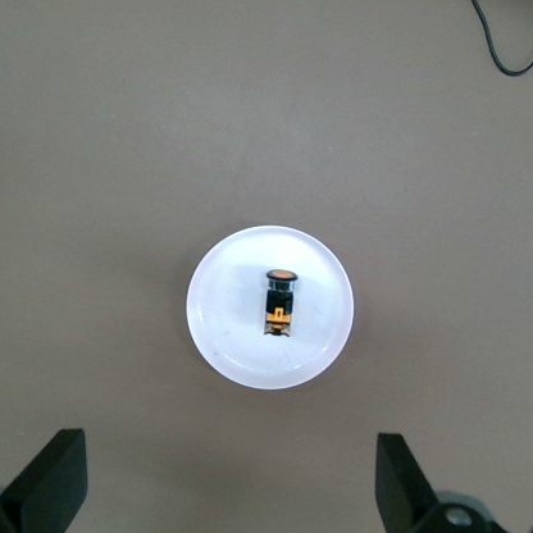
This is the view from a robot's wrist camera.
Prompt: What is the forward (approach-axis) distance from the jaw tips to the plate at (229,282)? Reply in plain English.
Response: That'd be 16 in.

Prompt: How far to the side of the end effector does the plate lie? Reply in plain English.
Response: It's 1 in to the left.

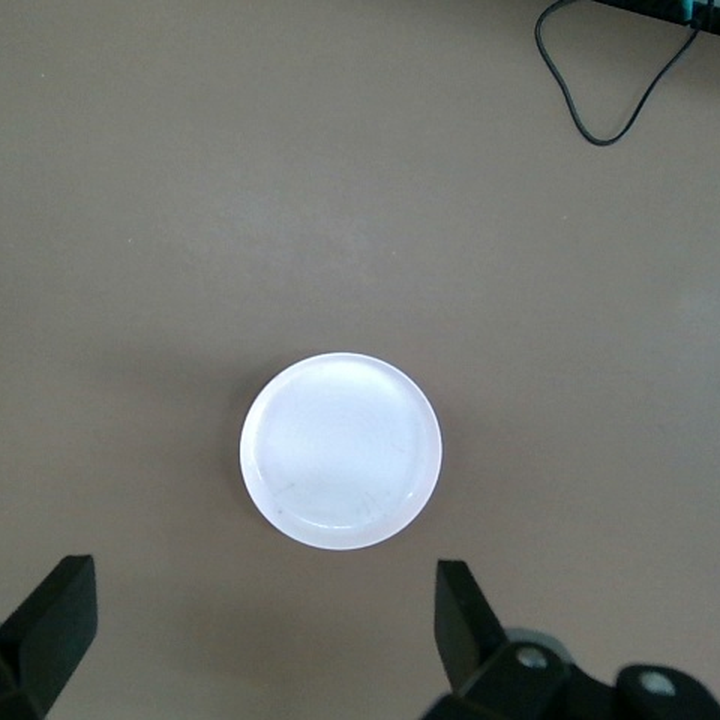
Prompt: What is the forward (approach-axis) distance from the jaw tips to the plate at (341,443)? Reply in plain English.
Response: That'd be 15 in.

